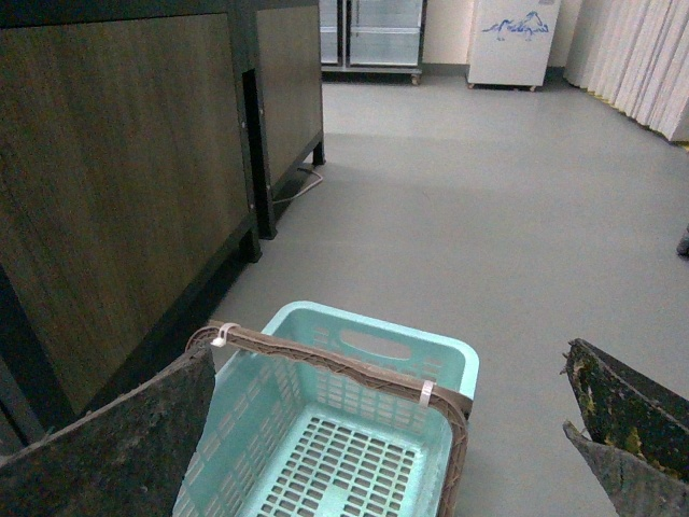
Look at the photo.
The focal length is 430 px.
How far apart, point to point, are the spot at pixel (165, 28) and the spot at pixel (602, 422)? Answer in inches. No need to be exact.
roughly 29 in

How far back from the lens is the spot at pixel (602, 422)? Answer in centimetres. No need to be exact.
roughly 9 cm

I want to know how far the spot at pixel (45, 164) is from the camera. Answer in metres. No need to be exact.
roughly 0.46 m

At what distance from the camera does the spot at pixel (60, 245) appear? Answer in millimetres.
roughly 490 mm

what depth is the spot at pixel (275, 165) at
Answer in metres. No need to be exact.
roughly 1.15 m

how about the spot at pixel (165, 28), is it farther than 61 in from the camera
nope

